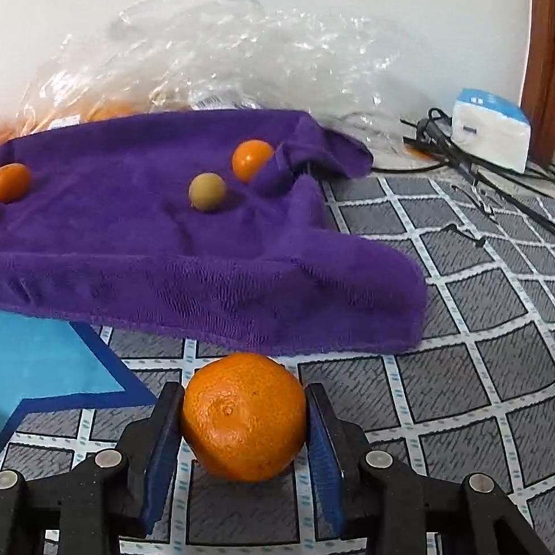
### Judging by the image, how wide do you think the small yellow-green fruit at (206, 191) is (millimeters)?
To grasp the small yellow-green fruit at (206, 191), the gripper must open about 23 millimeters.

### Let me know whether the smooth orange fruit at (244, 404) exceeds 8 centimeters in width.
no

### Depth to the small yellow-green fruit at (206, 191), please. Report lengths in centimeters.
The camera sees the small yellow-green fruit at (206, 191) at a depth of 20.5 centimeters.

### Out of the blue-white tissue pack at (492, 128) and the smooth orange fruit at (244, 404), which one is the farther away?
Between the blue-white tissue pack at (492, 128) and the smooth orange fruit at (244, 404), the one lying at greater depth is the blue-white tissue pack.

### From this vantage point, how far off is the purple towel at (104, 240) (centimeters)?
The distance between the lens and the purple towel at (104, 240) is 20.4 centimeters.

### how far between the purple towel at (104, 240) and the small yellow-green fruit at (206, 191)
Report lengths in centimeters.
Measured point to point, the purple towel at (104, 240) and the small yellow-green fruit at (206, 191) are 7.0 centimeters apart.

